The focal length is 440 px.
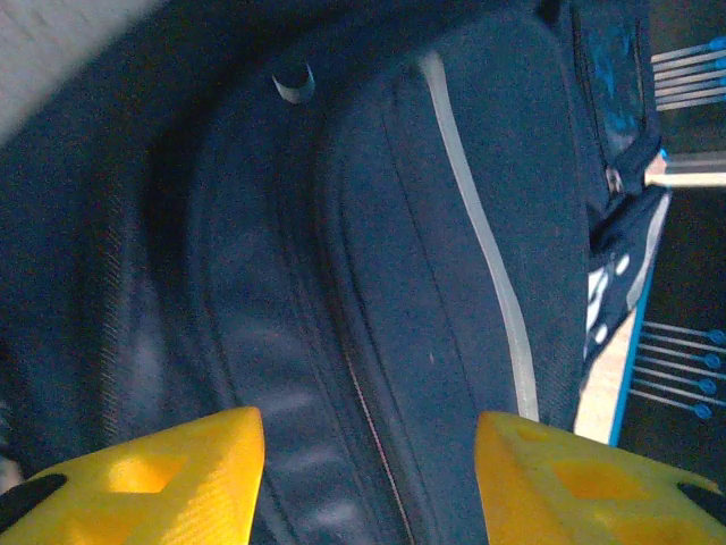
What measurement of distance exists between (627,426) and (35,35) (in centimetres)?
82.9

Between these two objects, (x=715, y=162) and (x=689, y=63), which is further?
(x=715, y=162)

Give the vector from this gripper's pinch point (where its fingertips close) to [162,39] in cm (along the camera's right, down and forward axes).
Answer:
(-8.2, -12.8, 8.2)

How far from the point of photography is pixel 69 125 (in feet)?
0.522

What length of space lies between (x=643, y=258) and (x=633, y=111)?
4.57 inches

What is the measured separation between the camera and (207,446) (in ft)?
0.238

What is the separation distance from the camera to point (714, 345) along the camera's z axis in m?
0.644

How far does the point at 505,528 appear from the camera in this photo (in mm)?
76

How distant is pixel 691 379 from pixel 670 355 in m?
0.042

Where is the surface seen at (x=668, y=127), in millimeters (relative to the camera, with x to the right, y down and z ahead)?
(441, -208, 630)

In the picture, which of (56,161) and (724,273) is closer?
(56,161)

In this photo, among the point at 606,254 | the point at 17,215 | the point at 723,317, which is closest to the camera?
the point at 17,215

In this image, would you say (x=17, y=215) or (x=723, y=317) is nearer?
(x=17, y=215)

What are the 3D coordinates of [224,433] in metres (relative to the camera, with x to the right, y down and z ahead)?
(-0.025, 0.028, 0.078)

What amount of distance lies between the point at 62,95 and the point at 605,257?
0.289 m

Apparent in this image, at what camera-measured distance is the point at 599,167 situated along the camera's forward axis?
26.1cm

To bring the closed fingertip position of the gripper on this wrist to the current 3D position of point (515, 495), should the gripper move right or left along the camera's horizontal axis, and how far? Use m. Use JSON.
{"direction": "right", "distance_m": 0.023}

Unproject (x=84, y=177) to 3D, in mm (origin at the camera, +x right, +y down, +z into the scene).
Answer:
(-102, -34, 160)

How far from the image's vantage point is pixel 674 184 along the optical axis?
71.6 cm

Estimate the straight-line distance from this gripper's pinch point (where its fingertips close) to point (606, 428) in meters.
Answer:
0.664

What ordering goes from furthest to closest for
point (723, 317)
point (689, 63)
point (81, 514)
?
point (723, 317), point (689, 63), point (81, 514)

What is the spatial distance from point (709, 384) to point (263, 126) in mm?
765

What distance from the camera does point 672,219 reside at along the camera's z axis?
2.363 feet

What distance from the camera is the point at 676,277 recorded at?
69.6cm

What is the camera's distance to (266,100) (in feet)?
0.440

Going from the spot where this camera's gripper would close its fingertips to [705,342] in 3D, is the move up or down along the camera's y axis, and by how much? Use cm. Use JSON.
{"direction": "down", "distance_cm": 7.1}
